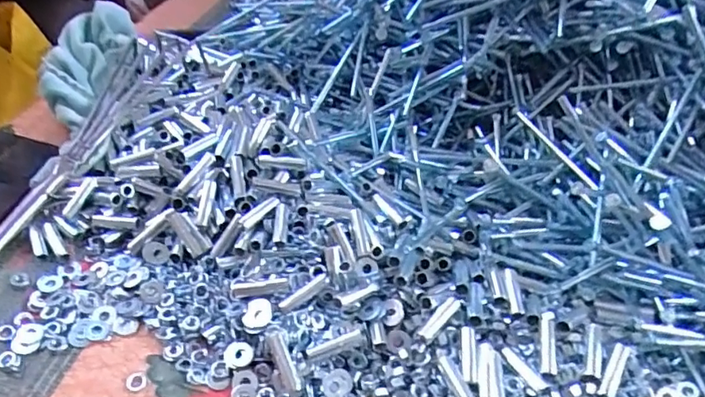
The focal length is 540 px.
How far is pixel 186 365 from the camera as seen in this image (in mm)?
388

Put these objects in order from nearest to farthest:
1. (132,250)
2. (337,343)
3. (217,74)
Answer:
(337,343) < (132,250) < (217,74)

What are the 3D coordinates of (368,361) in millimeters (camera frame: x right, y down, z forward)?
(12, 124, 408)

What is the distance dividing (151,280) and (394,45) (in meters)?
0.349

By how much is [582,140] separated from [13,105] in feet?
2.292

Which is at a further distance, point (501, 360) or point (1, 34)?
point (1, 34)

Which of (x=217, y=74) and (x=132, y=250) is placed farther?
(x=217, y=74)

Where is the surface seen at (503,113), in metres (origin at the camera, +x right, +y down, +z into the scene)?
(0.163, -0.092, 0.611)

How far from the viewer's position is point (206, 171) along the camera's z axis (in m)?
0.474

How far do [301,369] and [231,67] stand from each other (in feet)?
1.138

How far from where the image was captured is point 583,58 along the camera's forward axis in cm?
60.1

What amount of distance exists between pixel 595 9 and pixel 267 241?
40.1 centimetres

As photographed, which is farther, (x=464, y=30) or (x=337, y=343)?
(x=464, y=30)

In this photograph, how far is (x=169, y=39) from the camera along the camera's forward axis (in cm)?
59.1

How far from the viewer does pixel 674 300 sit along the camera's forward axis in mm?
453

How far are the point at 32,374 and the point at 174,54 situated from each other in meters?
0.358

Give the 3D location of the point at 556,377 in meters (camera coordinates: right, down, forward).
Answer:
(0.146, 0.129, 0.396)

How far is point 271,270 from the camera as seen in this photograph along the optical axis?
1.402ft

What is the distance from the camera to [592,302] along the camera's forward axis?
462 mm

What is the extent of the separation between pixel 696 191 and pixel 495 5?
262 millimetres

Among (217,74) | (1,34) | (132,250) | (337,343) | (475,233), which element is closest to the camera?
(337,343)

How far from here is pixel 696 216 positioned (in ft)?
1.665

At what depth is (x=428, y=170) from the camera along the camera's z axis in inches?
21.45
